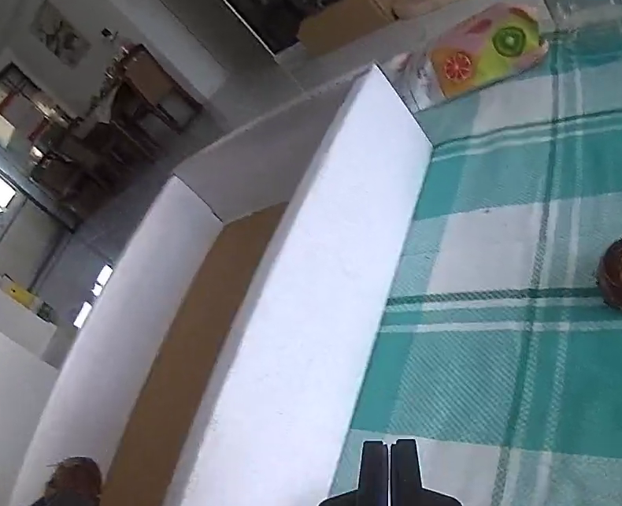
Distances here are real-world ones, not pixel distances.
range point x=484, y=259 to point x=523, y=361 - 8.4 centimeters
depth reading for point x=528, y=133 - 35.5 centimeters
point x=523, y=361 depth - 23.6 centimeters
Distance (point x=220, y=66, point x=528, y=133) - 436.4 centimeters
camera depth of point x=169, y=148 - 401.2 centimeters
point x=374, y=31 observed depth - 258.1 centimeters
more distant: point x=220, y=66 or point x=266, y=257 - point x=220, y=66
